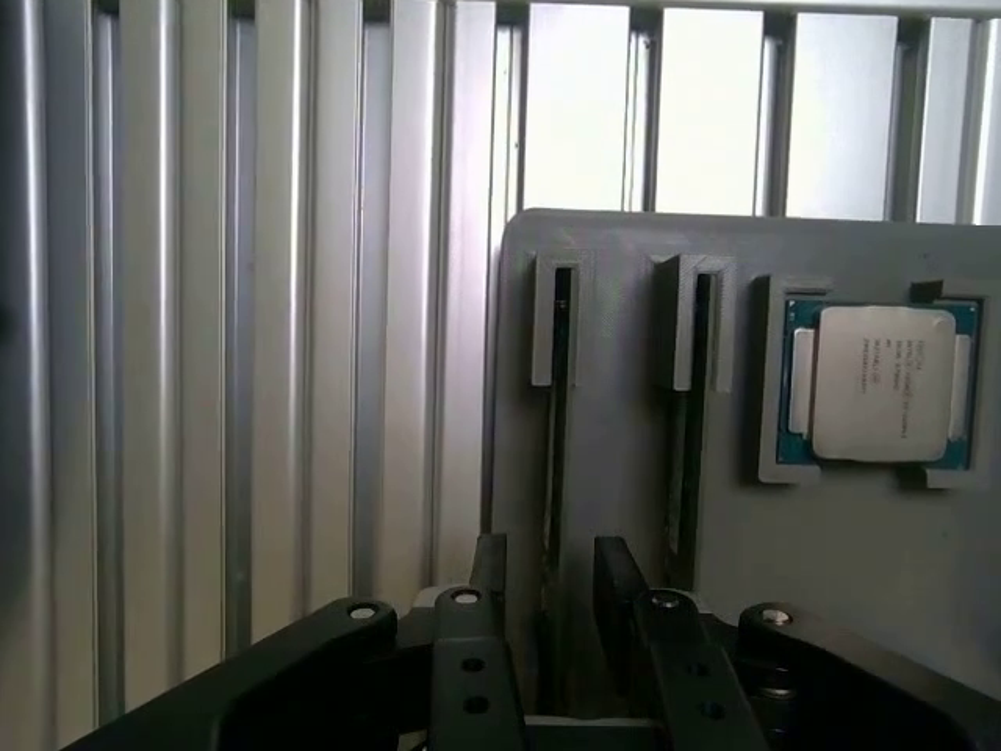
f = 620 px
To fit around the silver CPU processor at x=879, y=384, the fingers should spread 4.9cm.
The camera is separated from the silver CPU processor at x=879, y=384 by 16.5cm.
